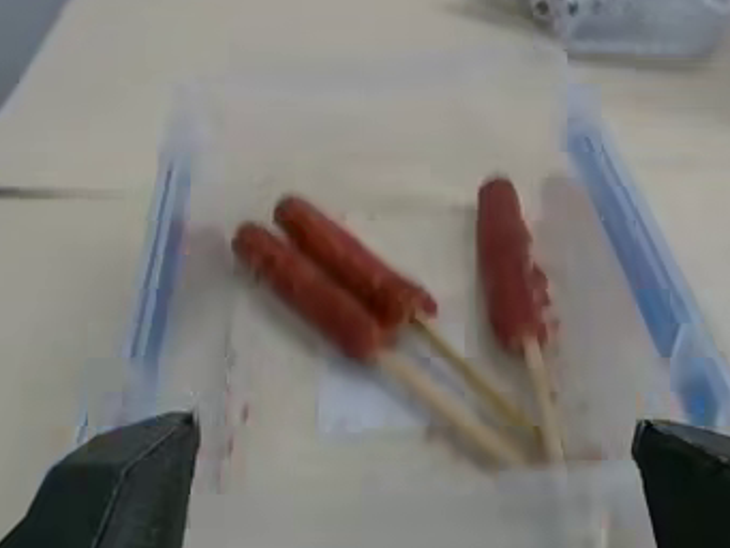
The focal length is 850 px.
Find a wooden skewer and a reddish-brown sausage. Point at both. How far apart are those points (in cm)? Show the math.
Wooden skewer: at (407, 375), depth ≈ 25.9 cm
Reddish-brown sausage: at (512, 279), depth ≈ 27.0 cm
Offset in the image plane ≈ 4.6 cm
Depth offset = 27.0 − 25.9 = 1.1 cm
Total distance = √(offset in the image plane² + depth offset²) = √(4.6² + 1.1²) = 4.7 cm
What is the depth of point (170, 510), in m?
0.089
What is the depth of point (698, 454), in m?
0.087
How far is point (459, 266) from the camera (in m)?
0.297
